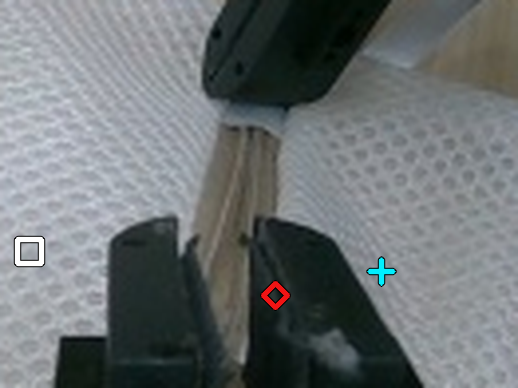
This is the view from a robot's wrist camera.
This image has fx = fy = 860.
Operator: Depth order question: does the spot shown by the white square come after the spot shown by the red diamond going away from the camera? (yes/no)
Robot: yes
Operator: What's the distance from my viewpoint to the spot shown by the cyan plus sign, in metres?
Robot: approx. 0.170 m
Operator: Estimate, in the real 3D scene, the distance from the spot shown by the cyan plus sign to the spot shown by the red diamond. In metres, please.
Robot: approx. 0.088 m
